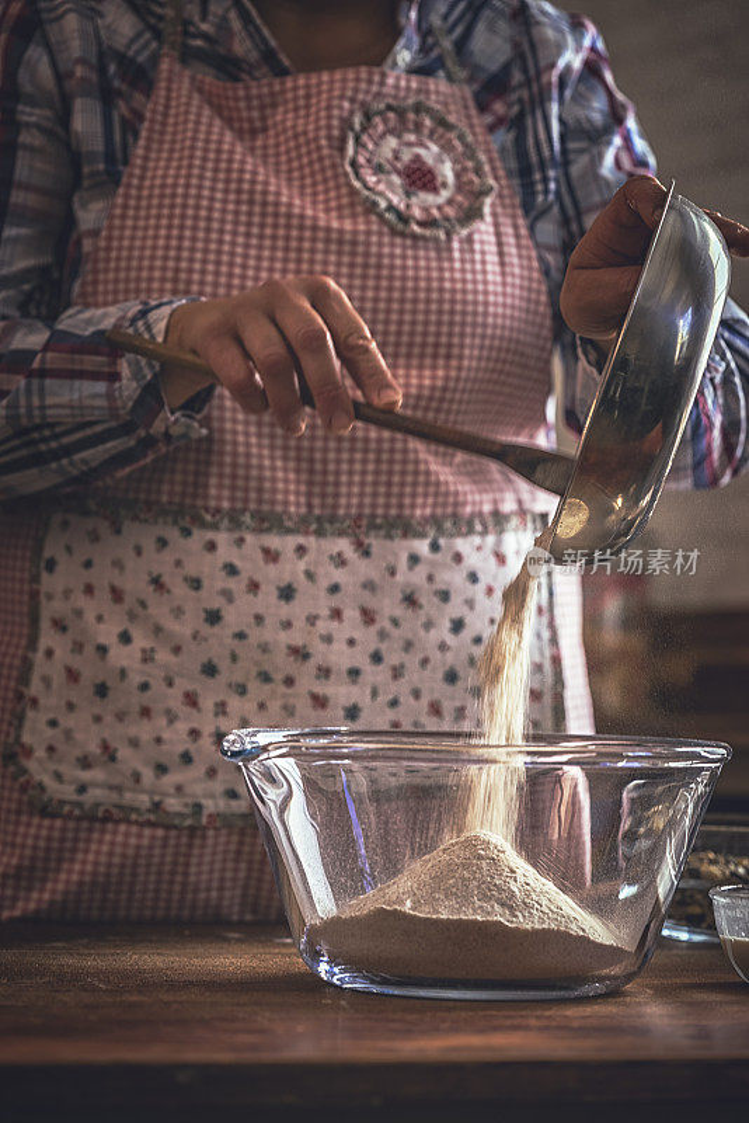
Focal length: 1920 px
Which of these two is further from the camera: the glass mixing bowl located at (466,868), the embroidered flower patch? The embroidered flower patch is more distant.
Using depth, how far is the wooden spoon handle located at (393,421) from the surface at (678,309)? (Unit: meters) Somewhere around 0.18 m.
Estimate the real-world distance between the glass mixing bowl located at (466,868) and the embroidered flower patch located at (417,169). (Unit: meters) 0.60 m
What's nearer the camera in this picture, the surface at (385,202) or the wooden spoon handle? The wooden spoon handle is the nearer one.
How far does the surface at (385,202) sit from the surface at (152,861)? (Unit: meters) roughly 0.48 m
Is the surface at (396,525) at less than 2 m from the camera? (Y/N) Y
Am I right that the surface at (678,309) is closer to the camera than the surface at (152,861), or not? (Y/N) Y
